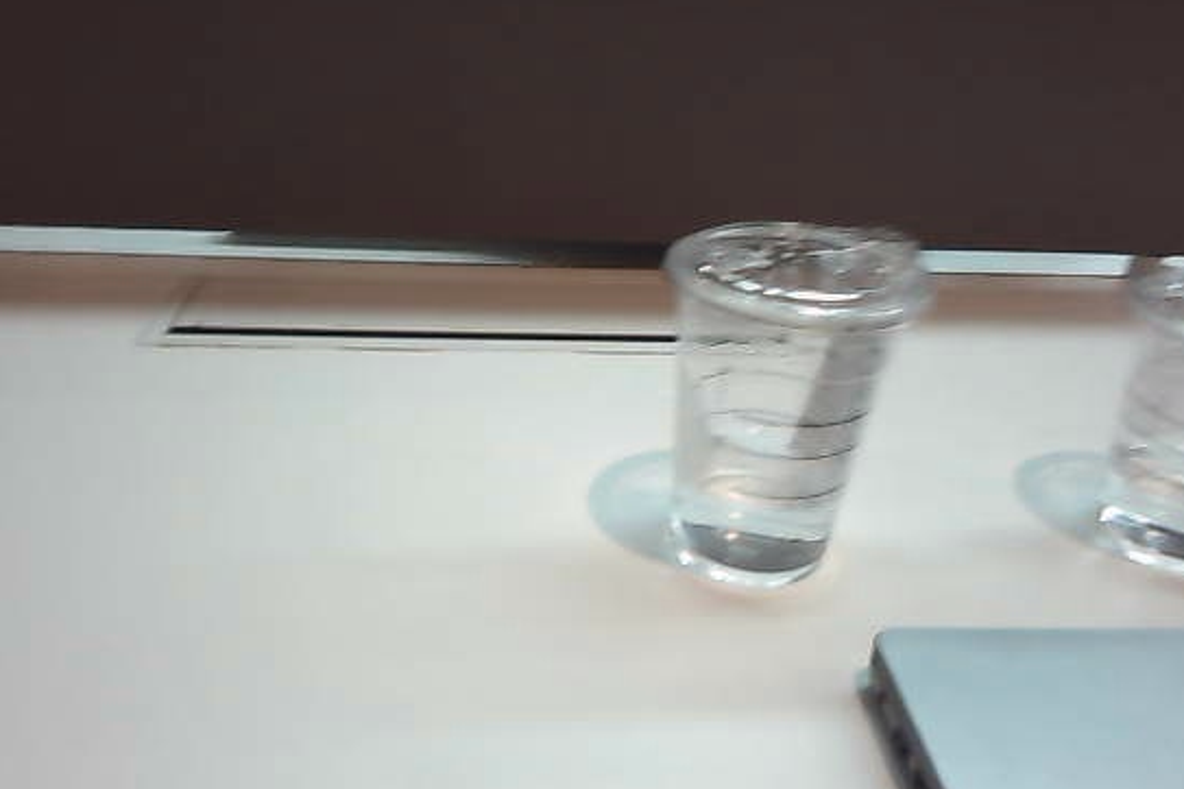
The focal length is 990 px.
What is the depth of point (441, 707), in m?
0.332
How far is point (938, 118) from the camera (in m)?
0.677
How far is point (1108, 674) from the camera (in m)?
0.331
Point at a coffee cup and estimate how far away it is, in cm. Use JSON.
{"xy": [788, 404], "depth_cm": 35.4}
